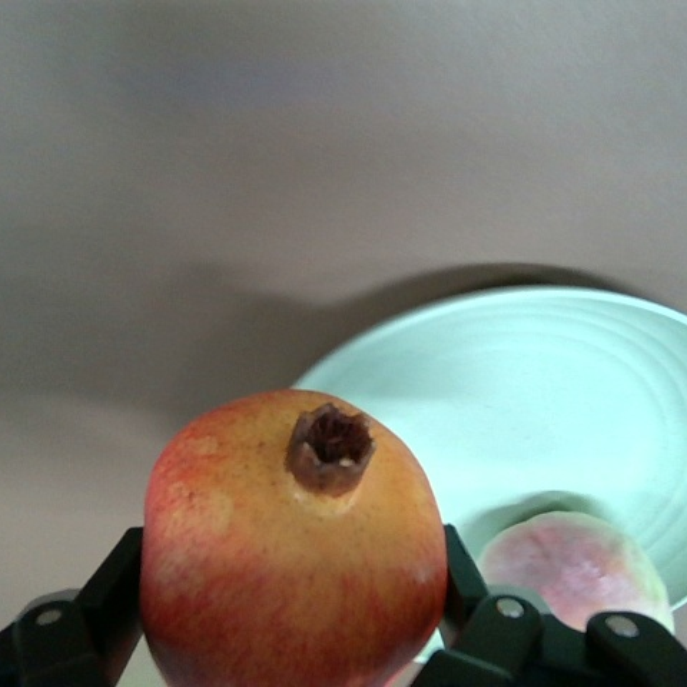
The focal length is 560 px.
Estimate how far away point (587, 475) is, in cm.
24.7
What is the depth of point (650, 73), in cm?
17.0
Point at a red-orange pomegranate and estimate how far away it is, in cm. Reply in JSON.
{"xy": [292, 553], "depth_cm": 11.1}
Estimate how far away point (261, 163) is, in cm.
18.7
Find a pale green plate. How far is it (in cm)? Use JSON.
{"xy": [583, 387], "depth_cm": 22.2}
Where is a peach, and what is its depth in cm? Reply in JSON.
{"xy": [577, 566], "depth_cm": 21.7}
